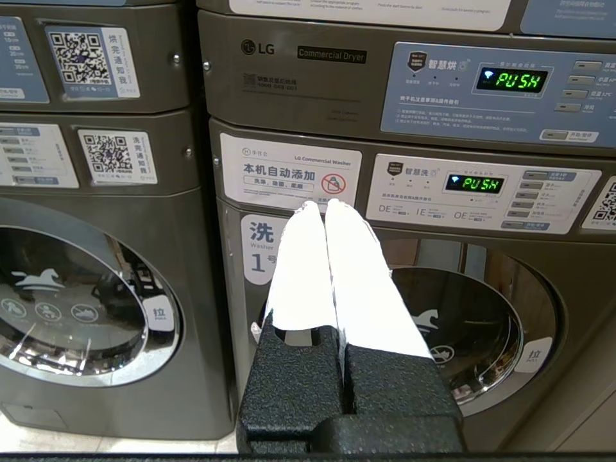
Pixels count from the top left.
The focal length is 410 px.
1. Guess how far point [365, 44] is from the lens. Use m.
~0.462 m
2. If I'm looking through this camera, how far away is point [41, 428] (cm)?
~117.9 cm
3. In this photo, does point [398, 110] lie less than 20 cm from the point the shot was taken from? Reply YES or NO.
NO
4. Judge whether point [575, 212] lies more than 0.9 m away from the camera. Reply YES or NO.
NO
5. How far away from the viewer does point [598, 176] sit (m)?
~0.555 m
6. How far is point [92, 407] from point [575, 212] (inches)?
~45.8 in
